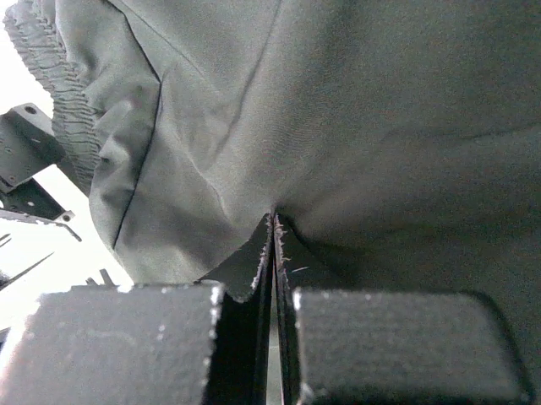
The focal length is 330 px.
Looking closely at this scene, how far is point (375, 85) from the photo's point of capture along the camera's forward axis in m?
0.116

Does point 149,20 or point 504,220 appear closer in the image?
point 504,220

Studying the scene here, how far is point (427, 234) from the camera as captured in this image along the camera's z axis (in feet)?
0.395

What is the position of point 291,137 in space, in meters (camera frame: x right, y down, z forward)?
(0.009, -0.029, 0.140)

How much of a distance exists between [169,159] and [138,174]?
0.078 feet

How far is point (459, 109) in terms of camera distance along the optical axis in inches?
4.12

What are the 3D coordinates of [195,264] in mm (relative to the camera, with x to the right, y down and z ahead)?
(-42, 34, 182)

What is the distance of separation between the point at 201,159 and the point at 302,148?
0.211ft

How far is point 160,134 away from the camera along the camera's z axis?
19.8cm

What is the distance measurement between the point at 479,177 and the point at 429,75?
3.8 cm

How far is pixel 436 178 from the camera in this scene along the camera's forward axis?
0.112 meters

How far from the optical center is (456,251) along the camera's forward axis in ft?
0.373

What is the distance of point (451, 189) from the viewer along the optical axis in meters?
0.111

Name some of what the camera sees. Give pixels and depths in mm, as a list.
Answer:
- cloth (355,127): 125 mm

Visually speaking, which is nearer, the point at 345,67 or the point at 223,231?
the point at 345,67

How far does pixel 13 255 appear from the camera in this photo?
7.82 inches

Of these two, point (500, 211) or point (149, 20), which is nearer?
point (500, 211)
